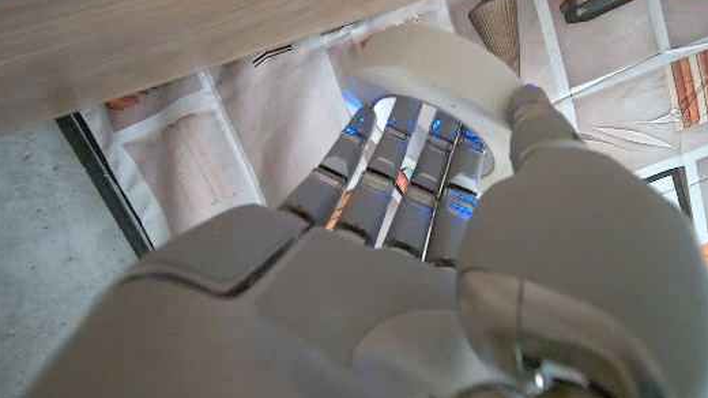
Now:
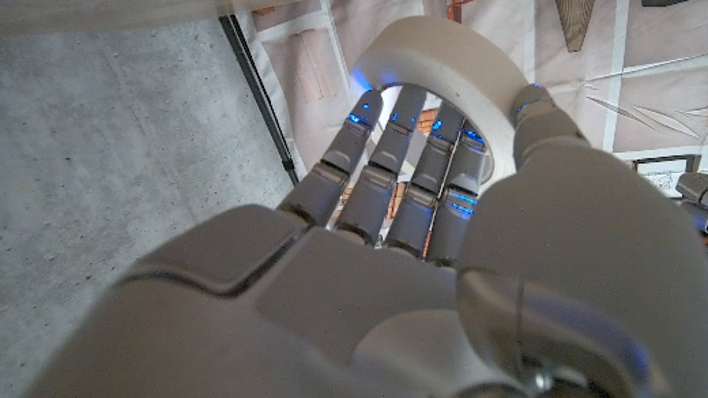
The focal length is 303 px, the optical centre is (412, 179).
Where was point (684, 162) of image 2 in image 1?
[670, 179]
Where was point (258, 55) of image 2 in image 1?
[118, 162]
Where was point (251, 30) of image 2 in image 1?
[106, 132]
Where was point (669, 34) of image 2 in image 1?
[602, 47]
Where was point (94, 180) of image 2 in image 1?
out of view
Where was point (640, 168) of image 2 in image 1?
hidden
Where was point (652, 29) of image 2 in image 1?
[585, 44]
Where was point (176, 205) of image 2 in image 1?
out of view
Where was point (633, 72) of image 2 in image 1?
[582, 91]
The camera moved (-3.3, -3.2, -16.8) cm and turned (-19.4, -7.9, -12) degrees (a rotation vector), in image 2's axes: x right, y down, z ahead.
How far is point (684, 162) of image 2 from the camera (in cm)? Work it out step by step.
In image 1: (670, 179)
Lens distortion: small
Without the rotation = (670, 179) rotated by (19.4, 7.9, 12) degrees = (766, 136)
Parallax in x = 766 - 684 = 82 px
Pixels from centre = 766 - 412 = 354 px
Depth = (focal length * move right - pixels from centre * move ahead) / parallax = (303 * (-3.3) - 354 * (-16.8)) / 82 = (-999.9 - (-5947.2)) / 82 = 4947.3 / 82 = 60.3 cm
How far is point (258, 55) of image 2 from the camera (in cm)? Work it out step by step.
In image 1: (118, 162)
Lens distortion: small, but non-square pixels can throw off triangulation
Estimated depth ~ 65.7 cm
